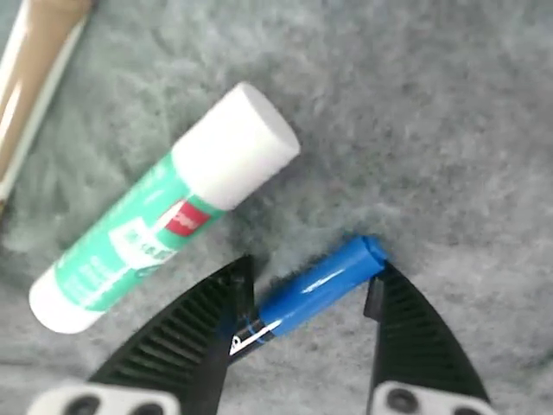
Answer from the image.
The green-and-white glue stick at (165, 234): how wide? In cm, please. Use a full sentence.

The green-and-white glue stick at (165, 234) measures 1.8 cm across.

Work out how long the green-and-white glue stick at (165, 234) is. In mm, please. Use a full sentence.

The overall length of the green-and-white glue stick at (165, 234) works out to 84 mm.

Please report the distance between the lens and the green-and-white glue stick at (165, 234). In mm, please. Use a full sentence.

The green-and-white glue stick at (165, 234) is at a depth of 92 mm.

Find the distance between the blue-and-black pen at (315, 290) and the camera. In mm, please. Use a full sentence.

The blue-and-black pen at (315, 290) has a depth from the camera of 114 mm.

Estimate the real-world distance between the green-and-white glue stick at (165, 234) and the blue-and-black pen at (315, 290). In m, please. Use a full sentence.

A string stretched from the green-and-white glue stick at (165, 234) to the blue-and-black pen at (315, 290) would measure 0.047 m.

